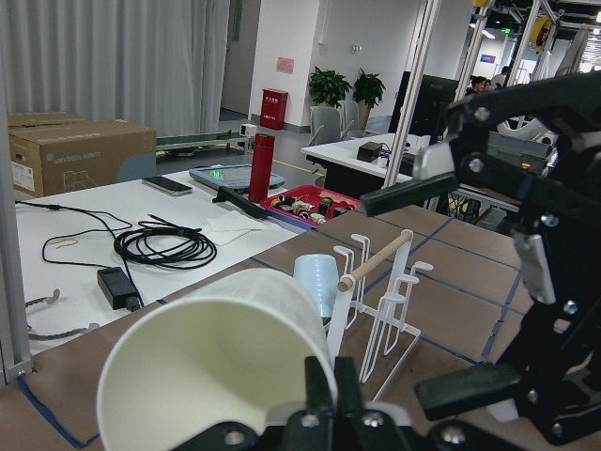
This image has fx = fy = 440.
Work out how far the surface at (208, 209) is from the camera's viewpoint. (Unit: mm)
1313
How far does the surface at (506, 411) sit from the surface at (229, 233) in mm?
1024
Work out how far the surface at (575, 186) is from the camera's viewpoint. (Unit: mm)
188
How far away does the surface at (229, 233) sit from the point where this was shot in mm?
1181
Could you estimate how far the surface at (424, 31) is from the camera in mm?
1254
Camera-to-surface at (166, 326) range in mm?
180
